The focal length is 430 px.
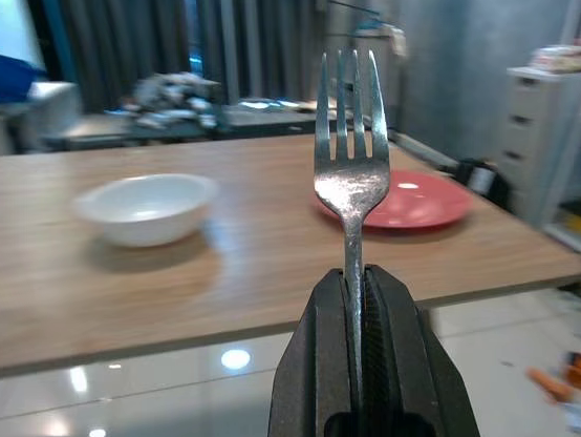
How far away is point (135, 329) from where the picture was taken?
1.053 ft

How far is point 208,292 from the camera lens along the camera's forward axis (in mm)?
364

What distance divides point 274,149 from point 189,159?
6.53 inches

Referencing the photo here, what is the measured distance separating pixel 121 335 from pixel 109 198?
0.730ft

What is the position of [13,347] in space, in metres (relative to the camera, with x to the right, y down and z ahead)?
(-0.198, 0.092, 0.307)

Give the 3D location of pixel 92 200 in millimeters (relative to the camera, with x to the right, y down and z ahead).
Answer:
(-216, -20, 472)

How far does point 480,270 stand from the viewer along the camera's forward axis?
387mm

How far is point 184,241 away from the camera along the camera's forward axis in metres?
0.454

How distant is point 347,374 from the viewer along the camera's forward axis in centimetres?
7.0

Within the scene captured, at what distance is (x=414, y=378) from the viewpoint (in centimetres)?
6.8

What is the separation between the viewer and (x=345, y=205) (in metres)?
0.119

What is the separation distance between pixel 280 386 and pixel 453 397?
28 millimetres

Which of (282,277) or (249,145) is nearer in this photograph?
(282,277)

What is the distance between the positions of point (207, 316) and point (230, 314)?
0.058ft

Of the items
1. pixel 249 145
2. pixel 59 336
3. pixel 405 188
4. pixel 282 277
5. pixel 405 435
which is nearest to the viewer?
pixel 405 435

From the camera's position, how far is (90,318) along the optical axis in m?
0.336

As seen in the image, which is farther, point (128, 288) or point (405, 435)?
point (128, 288)

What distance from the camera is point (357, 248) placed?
0.105 metres

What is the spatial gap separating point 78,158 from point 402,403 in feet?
3.014

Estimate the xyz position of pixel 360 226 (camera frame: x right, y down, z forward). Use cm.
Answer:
(1.9, 0.2, 11.3)

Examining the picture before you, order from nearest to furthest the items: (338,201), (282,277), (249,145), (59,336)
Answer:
1. (338,201)
2. (59,336)
3. (282,277)
4. (249,145)

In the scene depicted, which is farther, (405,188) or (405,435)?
(405,188)
